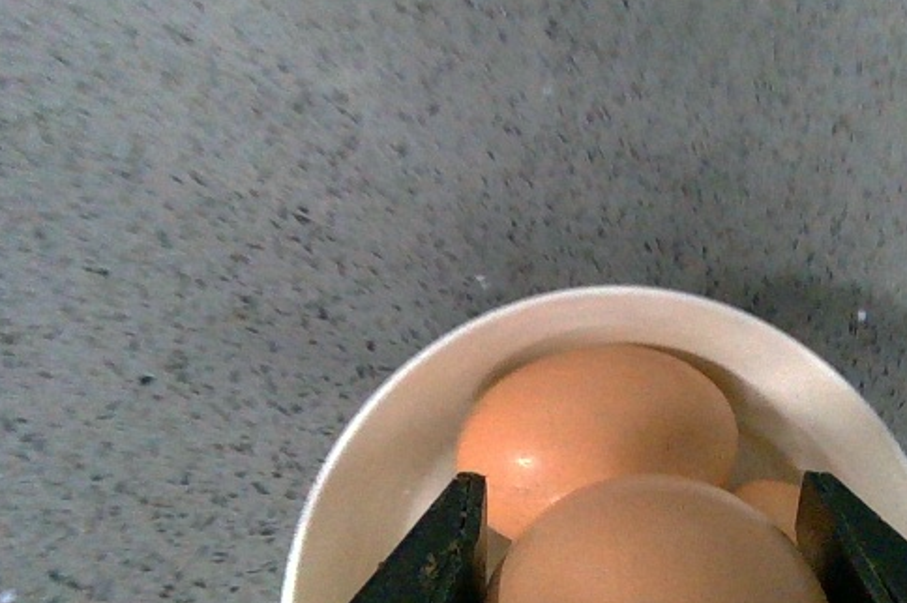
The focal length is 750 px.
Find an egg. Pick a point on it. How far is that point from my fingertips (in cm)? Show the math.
Where the fingertips would meet: at (623, 500), depth ≈ 10.0 cm
Egg: at (587, 416), depth ≈ 13.9 cm
Ahead = object depth - fingertip depth = 13.9 - 10.0 = 3.9 cm
Right of the fingertips ≈ -0.4 cm
Down from the fingertips ≈ -0.7 cm
Distance = √(ahead² + right² + down²) = √(3.9² + (-0.4)² + (-0.7)²) = 4.0 cm
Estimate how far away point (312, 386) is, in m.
0.18
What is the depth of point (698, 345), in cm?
14.8
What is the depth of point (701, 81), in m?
0.20
